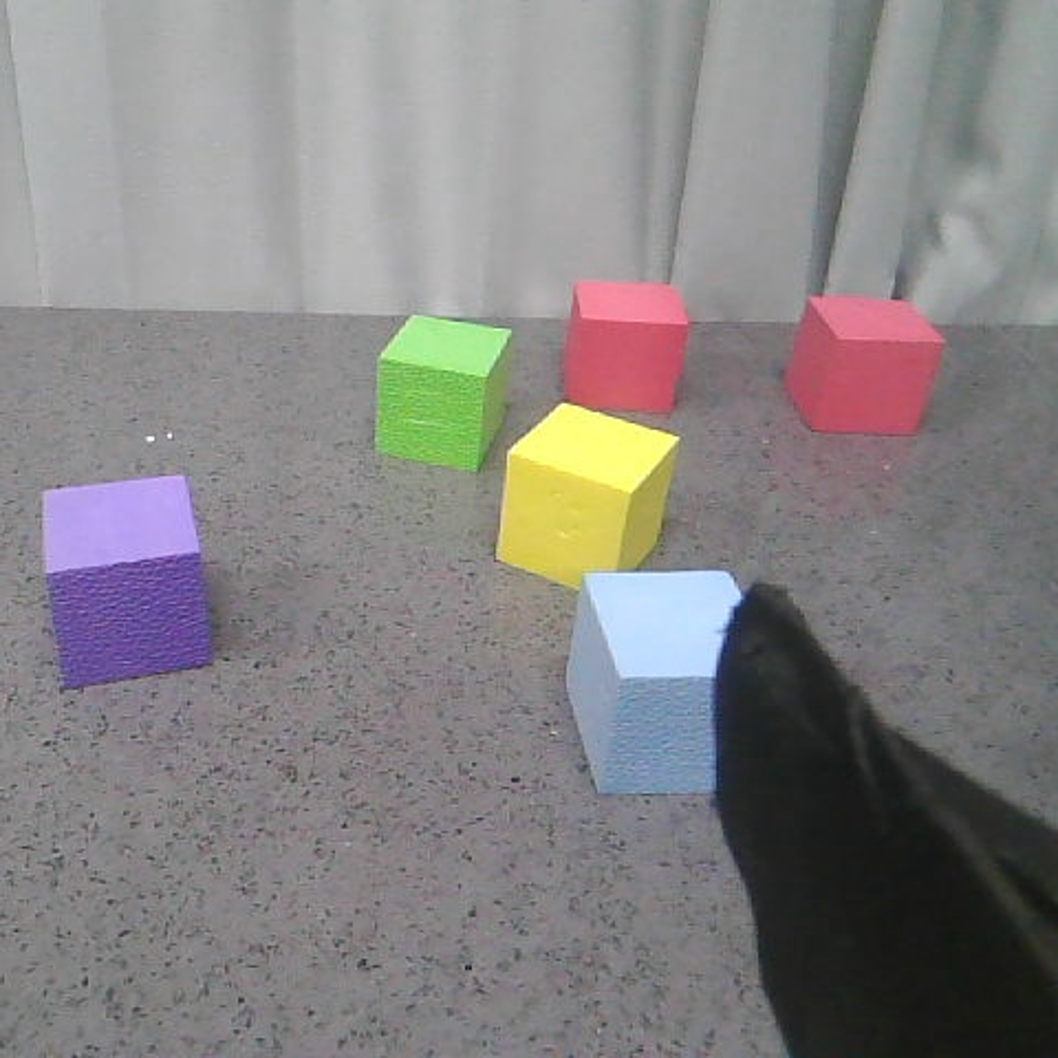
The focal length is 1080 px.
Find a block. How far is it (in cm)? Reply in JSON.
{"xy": [122, 552], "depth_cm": 42.3}
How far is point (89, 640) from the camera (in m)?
0.43
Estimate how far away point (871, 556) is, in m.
0.53
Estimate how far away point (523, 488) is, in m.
0.49
